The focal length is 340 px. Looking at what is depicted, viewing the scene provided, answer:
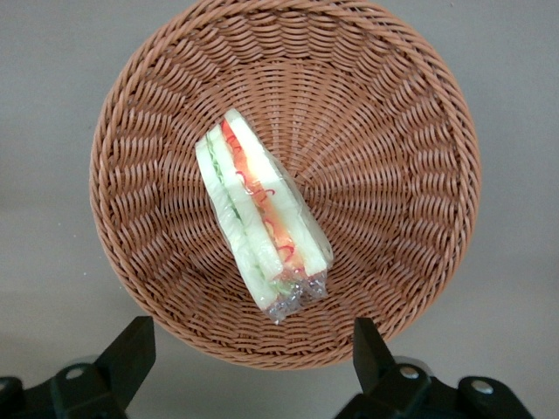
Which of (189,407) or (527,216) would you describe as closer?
(527,216)

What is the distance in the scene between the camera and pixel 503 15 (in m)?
0.275

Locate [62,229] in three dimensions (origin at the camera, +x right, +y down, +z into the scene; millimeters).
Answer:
(-207, 14, 318)

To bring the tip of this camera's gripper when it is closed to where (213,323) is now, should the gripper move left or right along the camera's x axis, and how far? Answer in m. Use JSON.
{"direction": "left", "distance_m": 0.047}

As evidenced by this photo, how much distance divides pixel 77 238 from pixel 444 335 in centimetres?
37.2

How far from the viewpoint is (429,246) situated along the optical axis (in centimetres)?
27.4

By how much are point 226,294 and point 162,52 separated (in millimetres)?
207

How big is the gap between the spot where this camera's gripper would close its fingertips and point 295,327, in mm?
153

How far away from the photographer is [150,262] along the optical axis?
0.935 feet

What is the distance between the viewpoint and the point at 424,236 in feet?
0.913

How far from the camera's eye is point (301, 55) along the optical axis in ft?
0.875

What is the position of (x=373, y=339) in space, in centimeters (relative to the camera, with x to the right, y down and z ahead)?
(3.4, 4.6, 12.5)

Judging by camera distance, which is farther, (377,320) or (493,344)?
(493,344)

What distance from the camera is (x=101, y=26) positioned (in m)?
0.278

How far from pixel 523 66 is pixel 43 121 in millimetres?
415

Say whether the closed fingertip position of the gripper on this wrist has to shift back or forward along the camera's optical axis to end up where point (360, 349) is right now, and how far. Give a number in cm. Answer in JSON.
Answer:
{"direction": "back", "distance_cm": 3.0}

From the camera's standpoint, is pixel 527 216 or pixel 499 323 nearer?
pixel 527 216

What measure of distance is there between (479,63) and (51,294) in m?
0.448

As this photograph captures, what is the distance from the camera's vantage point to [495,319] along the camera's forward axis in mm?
336

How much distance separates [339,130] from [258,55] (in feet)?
0.287

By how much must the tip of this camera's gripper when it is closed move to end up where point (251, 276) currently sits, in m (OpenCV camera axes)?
(-0.005, -0.017, 0.032)

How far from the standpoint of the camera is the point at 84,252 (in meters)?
0.323

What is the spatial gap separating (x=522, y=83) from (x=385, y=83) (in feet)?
0.420

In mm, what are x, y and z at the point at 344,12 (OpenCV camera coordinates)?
(41, -132, 220)

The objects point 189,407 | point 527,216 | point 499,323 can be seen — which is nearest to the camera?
point 527,216

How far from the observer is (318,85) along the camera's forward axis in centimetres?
27.3

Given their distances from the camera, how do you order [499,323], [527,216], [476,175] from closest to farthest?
1. [476,175]
2. [527,216]
3. [499,323]
